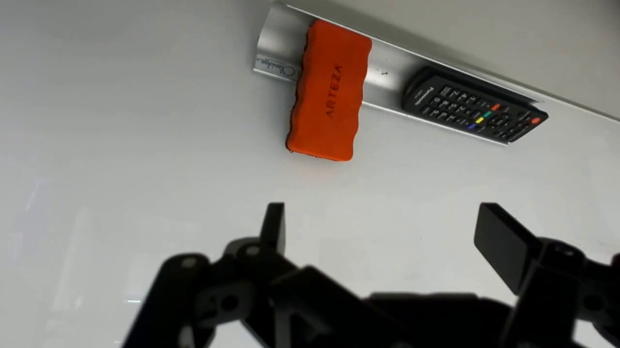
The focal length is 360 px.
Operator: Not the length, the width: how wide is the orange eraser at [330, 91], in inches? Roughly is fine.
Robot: A grasp on the orange eraser at [330, 91] requires a jaw opening of about 2 in.
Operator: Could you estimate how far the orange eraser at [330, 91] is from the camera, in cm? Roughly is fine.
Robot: Along the camera's viewing axis, the orange eraser at [330, 91] is 29 cm out.
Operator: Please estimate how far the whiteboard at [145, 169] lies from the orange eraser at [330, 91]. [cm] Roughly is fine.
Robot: The distance separating the whiteboard at [145, 169] and the orange eraser at [330, 91] is roughly 16 cm.
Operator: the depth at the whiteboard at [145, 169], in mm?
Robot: The whiteboard at [145, 169] lies at roughly 284 mm from the camera.
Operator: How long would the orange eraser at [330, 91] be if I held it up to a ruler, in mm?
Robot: The estimate for the length of the orange eraser at [330, 91] is 111 mm.
